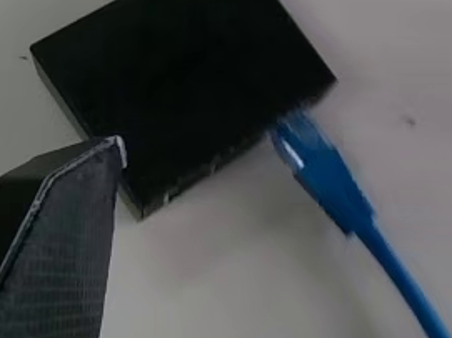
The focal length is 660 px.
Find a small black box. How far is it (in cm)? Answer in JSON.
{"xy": [187, 65], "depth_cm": 15.3}
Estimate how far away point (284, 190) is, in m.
0.163
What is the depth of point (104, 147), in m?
0.095
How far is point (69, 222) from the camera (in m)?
0.079
